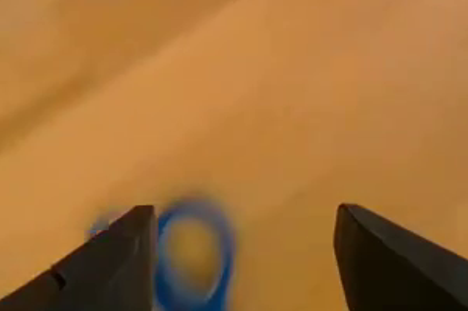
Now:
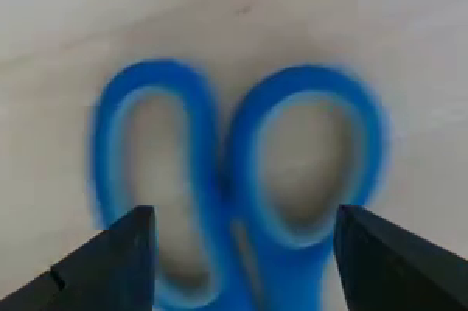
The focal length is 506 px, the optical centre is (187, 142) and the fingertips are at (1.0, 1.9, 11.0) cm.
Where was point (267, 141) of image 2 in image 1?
[177, 239]
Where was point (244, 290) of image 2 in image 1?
out of view
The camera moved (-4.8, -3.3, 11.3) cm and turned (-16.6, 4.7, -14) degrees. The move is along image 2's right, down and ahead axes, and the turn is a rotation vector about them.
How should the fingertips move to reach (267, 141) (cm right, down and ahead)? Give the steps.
Match in image 1: (177, 239)
Lens distortion: small
Without the rotation = (177, 239) rotated by (16.6, -4.7, 14) degrees = (131, 82)
Disparity in x = 131 - 267 = -136 px
Pixels from centre = 131 - 187 = -56 px
Depth = (focal length * move right - pixels from centre * move ahead) / disparity = (506 * (-4.8) - (-56) * 11.3) / (-136) = (-2428.8 - (-632.8)) / (-136) = -1796 / (-136) = 13.2 cm
Right of the camera = (x - centre x) * depth / focal length = (267 - 187) * 13.2 / 506 = 2.1 cm
Down from the camera = (y - centre y) * depth / focal length = (141 - 142) * 13.2 / 506 = 0.0 cm
Offset = (right, down, depth) - fingertips = (2.1, 0.0, 13.2) - (1.0, 1.9, 11.0) = (1.1, -1.9, 2.2) cm
Between the fingers? no
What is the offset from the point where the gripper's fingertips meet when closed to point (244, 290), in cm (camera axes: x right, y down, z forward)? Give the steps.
Match in image 1: out of view, so can't triangulate
Depth ≈ 13.1 cm
Right of the camera = (x - centre x) * depth / focal length = (244 - 187) * 13.1 / 506 = 1.5 cm
Down from the camera = (y - centre y) * depth / focal length = (290 - 142) * 13.1 / 506 = 3.8 cm
Offset = (right, down, depth) - fingertips = (1.5, 3.8, 13.1) - (1.0, 1.9, 11.0) = (0.5, 1.9, 2.1) cm
Between the fingers? no
